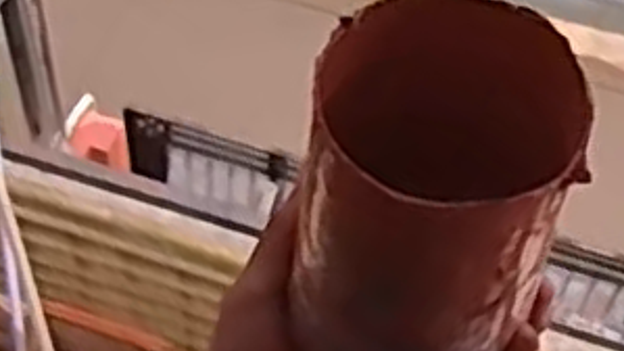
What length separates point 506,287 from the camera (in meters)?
0.378

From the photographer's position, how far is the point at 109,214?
7.729ft

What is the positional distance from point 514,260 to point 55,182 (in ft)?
6.442

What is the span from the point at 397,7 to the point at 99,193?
197.9cm

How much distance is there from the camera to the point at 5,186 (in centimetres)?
217.2

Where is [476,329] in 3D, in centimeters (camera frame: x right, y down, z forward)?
(5.3, 4.9, 39.0)

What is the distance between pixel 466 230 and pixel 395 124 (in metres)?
0.041

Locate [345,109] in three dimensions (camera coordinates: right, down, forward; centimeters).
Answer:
(1.0, -2.0, 36.8)

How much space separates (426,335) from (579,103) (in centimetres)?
8.8

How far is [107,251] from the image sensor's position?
2.424m

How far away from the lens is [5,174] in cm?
212.2

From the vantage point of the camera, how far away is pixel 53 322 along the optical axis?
256.7 centimetres

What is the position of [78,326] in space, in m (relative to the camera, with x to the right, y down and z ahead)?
(-0.495, 0.320, 2.573)

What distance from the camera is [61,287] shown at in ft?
8.136

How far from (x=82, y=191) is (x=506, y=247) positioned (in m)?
1.996

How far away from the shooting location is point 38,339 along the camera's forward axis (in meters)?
2.607

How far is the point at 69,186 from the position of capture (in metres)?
2.269
